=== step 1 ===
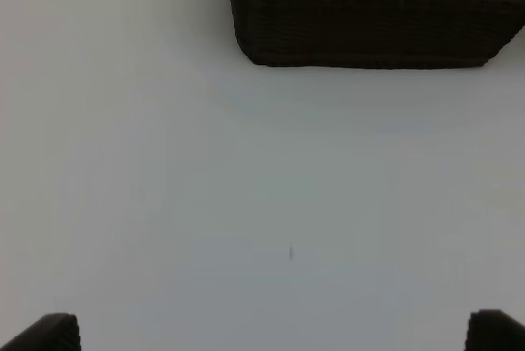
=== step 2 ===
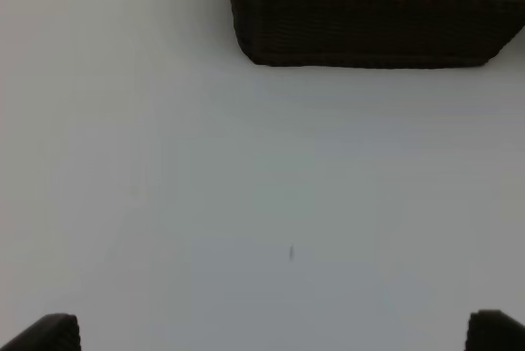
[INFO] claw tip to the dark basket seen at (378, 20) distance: 398 mm
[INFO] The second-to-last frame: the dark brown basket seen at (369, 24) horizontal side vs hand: right
